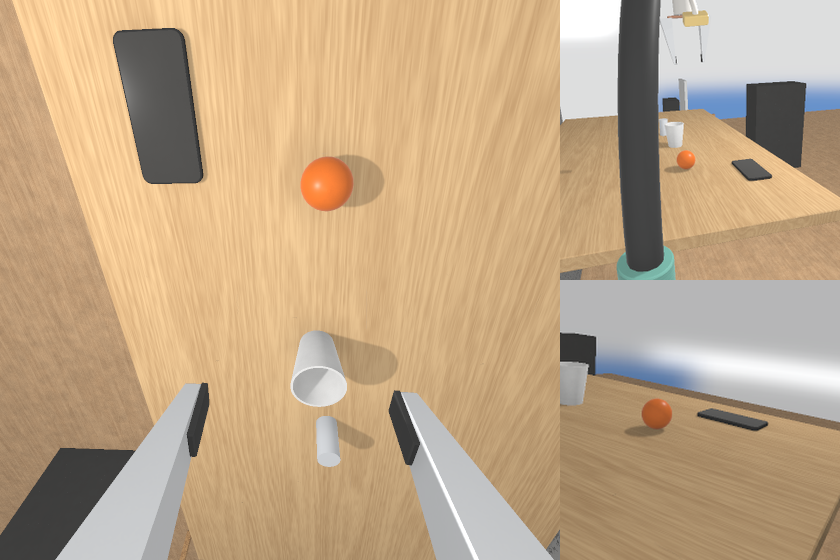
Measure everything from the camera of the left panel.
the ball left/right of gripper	right
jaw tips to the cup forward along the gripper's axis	10.1 inches
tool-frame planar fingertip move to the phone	left: 5.4 inches, up: 3.6 inches
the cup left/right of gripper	right
